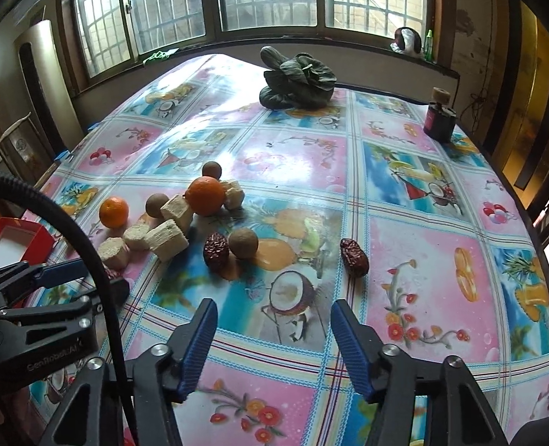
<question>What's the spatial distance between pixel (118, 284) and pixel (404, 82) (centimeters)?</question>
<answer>About 138.9 centimeters, straight-line.</answer>
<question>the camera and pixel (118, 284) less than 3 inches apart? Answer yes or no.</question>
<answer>no</answer>
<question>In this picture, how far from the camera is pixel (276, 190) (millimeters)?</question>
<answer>About 223 millimeters.</answer>
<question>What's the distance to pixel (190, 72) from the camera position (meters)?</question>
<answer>The depth is 0.435 meters.</answer>
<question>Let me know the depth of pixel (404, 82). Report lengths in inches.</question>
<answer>About 36.8 inches from the camera.</answer>
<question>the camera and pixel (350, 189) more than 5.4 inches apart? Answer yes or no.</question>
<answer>yes</answer>
